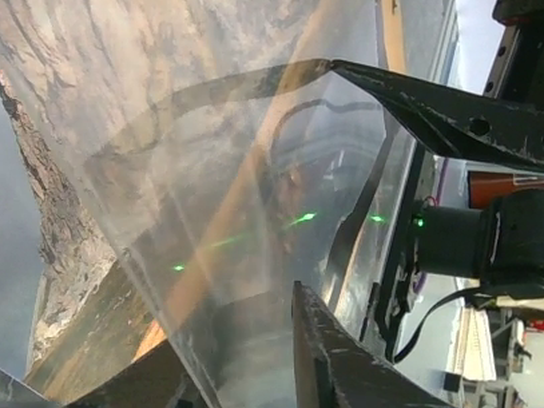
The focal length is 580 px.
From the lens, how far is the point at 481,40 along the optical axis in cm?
72.5

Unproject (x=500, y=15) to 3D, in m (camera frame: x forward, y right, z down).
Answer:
(0.307, 0.120, -0.099)

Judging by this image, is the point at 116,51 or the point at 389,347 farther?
the point at 389,347

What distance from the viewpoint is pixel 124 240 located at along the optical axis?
16.4 centimetres

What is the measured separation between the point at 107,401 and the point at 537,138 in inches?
8.55

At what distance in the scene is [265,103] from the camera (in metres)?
0.232

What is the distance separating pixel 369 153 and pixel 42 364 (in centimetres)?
28.6

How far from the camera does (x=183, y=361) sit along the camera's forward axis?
0.092 meters

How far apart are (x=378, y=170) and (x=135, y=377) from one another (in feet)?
1.151

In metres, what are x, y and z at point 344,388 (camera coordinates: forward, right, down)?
(0.079, 0.010, 0.026)

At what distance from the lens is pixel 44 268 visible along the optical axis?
139mm

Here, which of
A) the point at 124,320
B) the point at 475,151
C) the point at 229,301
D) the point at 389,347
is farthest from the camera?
the point at 389,347

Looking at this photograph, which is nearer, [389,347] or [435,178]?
[389,347]

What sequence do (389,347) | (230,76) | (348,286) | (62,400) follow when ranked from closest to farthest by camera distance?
(62,400) → (230,76) → (348,286) → (389,347)

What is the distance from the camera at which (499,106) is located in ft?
0.835

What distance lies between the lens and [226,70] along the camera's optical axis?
0.656ft

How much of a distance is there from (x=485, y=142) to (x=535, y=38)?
0.077m

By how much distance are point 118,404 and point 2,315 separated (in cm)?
7.0

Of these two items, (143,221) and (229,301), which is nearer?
(143,221)

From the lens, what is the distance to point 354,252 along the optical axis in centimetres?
39.1

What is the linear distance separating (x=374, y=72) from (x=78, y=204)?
0.180 meters

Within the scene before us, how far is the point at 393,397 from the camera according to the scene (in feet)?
0.249

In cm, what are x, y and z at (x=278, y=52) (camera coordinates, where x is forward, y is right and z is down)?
(23.5, 0.3, -6.1)
